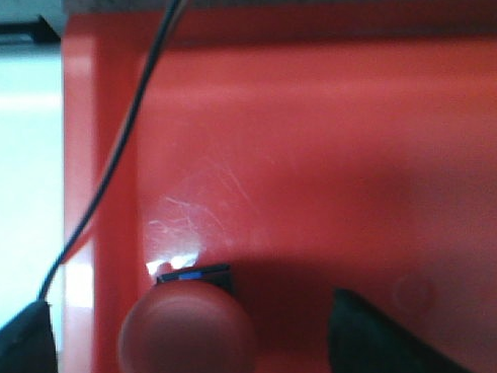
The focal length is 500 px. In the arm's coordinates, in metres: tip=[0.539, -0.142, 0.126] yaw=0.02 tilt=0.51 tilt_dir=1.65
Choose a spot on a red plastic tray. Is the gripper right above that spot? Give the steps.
Red plastic tray: pixel (319, 163)
Going straight down, the gripper lands at: (201, 328)
Offset right in the picture ≈ 0.049 m
Offset up in the picture ≈ 0.059 m
Picture right, in the arm's axes = (cos(yaw), sin(yaw)) = (cos(0.02), sin(0.02)) = (1.000, 0.020)
Picture up, in the arm's axes = (-sin(yaw), cos(yaw)) = (-0.020, 1.000)
Move = offset right × picture right + offset up × picture up = 0.049 × (1.000, 0.020) + 0.059 × (-0.020, 1.000) = (0.048, 0.060) m
New position = tip + move = (0.539, -0.142) + (0.048, 0.060) = (0.587, -0.082) m
Distance to move = √(0.048² + 0.060²) = 0.077 m
Lined up (within 0.02 m)? 0.077 ≥ 0.02, so no
